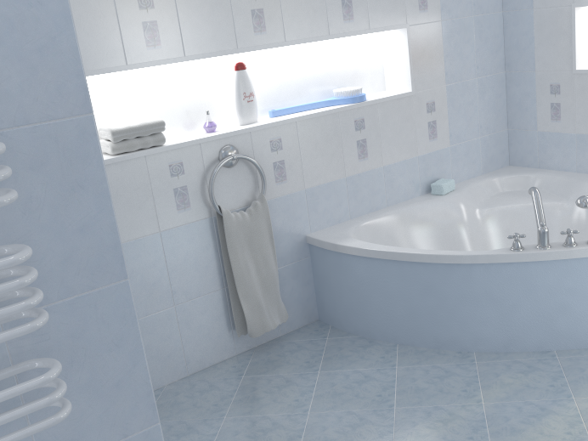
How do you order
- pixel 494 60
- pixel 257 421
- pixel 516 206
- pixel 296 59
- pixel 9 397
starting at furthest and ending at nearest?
pixel 494 60, pixel 516 206, pixel 296 59, pixel 257 421, pixel 9 397

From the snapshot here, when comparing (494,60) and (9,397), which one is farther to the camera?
(494,60)

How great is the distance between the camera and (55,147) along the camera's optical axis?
1422 millimetres

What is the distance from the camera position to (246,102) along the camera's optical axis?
341cm

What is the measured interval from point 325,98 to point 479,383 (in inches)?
65.1

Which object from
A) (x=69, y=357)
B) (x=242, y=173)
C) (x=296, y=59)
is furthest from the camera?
(x=296, y=59)

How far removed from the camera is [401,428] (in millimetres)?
2678

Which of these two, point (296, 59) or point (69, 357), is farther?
point (296, 59)

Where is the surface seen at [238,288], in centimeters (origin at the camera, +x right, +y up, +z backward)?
(-24, -30, -334)

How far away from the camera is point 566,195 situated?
3.95 meters

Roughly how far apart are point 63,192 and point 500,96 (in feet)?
11.1

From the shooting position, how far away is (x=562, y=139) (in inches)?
162

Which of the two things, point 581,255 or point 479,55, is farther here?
point 479,55

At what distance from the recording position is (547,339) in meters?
3.07

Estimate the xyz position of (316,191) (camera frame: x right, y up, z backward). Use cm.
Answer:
(11, 14, -362)

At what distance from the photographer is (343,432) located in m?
2.71

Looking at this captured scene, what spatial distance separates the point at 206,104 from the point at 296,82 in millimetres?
514

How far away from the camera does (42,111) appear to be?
1.40 m

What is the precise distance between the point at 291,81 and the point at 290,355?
4.30 ft

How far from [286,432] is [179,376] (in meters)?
0.73

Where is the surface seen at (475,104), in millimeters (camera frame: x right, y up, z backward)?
(1019, 654, -4204)

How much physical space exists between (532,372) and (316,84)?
5.73 feet

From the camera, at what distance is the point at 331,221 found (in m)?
3.70
